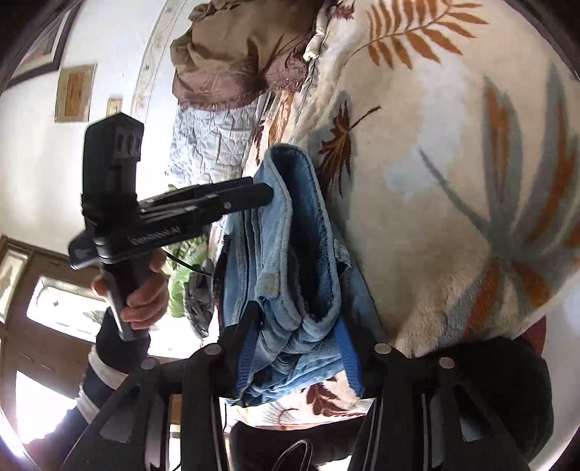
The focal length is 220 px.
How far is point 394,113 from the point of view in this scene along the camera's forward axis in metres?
0.120

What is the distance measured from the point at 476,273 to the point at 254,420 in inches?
16.07

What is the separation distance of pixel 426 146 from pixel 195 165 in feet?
2.099

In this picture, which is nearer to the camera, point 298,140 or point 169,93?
point 298,140

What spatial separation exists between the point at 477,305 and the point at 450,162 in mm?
71

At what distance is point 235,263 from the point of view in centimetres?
19.6

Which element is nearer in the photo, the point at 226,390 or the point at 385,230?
the point at 226,390

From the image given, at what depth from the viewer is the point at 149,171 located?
0.941 metres

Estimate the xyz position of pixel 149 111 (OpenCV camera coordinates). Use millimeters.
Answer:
(-668, -632, 721)

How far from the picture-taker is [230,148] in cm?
52.3

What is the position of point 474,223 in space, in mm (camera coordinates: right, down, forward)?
(82, -12, 77)

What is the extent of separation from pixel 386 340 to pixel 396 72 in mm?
187

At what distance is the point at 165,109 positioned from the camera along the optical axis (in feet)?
2.432

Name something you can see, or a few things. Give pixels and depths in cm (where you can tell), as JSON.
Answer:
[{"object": "jeans", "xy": [286, 236]}, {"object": "quilted grey cover", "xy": [214, 134], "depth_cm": 49.2}]

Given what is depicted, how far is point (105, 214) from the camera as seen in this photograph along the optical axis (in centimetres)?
11.0

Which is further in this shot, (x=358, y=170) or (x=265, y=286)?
(x=358, y=170)

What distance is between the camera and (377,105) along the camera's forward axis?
0.135 metres

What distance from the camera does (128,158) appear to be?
5.41 inches
